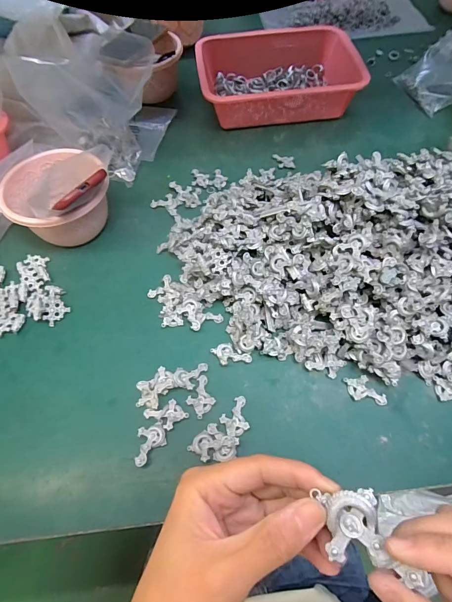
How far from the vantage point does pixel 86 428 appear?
1.342 feet

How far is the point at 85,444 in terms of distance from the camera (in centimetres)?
39.8

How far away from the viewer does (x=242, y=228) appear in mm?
474

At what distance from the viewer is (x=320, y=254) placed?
17.66 inches

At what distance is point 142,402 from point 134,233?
0.281 metres

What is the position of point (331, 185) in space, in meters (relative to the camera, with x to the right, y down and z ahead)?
(0.127, -0.139, 0.421)

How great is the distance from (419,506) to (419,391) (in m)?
0.433

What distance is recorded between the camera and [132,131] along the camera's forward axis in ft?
2.250

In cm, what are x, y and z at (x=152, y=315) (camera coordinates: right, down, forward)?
(-10.2, 2.0, 48.1)

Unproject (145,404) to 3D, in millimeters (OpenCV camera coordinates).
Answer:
(-97, 125, 419)

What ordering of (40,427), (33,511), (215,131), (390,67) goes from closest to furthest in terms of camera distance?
(33,511) → (40,427) → (215,131) → (390,67)

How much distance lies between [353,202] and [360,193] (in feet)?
0.071

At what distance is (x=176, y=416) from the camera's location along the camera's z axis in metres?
0.406

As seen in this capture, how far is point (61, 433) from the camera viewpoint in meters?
0.407

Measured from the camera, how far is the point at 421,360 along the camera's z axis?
425mm

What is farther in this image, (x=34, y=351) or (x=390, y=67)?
(x=390, y=67)

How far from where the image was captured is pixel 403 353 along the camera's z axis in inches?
16.03

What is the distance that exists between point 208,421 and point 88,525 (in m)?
0.162

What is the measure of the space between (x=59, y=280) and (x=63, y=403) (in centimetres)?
18.5

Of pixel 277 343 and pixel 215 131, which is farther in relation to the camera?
pixel 215 131

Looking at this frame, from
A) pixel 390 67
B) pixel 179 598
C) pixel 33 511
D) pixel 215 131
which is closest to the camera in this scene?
pixel 179 598

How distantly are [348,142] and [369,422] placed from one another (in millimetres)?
528
